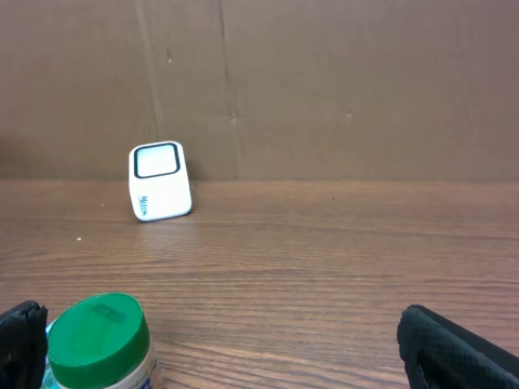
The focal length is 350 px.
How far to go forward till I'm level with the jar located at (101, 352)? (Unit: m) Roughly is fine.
0.08 meters
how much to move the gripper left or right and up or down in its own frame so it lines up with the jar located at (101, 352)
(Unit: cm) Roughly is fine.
Left by 8 centimeters; down by 11 centimeters
